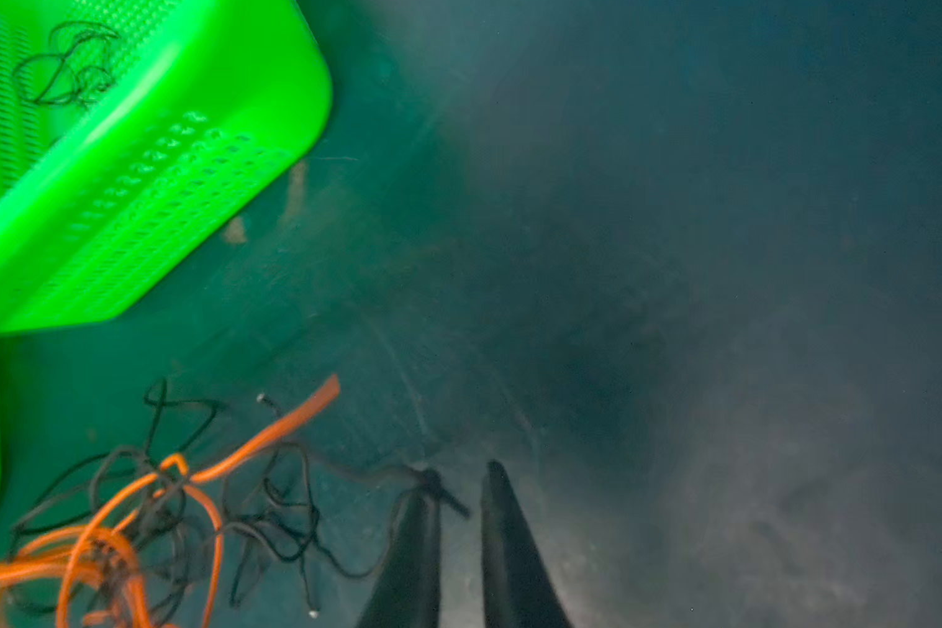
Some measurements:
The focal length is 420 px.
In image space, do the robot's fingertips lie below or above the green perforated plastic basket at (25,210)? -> Below
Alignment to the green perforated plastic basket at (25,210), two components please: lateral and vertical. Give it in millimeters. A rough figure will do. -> 144 mm to the left; 38 mm up
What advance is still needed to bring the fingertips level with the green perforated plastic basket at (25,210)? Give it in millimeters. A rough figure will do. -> Around 68 mm
